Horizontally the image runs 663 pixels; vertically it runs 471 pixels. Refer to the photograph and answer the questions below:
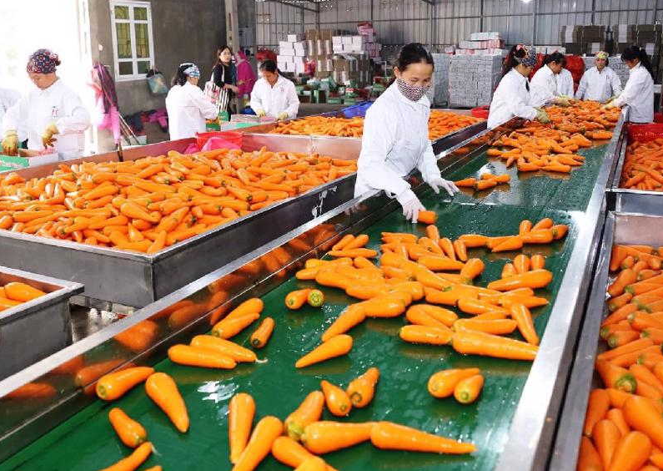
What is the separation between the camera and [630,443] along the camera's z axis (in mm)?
1327

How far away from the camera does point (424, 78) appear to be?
10.4ft

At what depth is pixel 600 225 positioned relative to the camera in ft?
9.14

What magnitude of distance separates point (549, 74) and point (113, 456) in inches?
337

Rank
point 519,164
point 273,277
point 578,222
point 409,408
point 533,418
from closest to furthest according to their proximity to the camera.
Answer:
point 533,418 → point 409,408 → point 273,277 → point 578,222 → point 519,164

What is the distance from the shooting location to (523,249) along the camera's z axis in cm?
255

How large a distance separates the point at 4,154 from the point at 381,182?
337 cm

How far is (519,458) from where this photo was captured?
110 cm

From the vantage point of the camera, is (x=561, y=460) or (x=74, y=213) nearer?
(x=561, y=460)

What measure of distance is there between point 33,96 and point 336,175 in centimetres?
300

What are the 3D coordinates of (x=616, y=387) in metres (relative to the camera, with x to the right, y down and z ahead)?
(0.77, 0.41, 1.61)

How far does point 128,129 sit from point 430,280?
7442 mm

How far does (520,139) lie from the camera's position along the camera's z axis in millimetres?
5229

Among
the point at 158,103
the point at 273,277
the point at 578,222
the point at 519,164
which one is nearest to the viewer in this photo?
the point at 273,277

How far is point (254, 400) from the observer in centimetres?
151

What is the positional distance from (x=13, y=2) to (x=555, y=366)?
9.79 metres

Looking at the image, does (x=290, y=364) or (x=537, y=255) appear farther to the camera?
(x=537, y=255)

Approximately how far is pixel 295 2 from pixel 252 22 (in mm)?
9843

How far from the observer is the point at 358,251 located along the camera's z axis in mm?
2441

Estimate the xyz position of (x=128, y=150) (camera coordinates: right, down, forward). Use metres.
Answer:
(-1.68, -0.70, 4.91)

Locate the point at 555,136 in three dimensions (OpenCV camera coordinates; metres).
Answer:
(1.98, -0.87, 5.25)

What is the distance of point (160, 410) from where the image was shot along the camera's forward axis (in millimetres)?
1499

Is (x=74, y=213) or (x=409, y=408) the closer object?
(x=409, y=408)
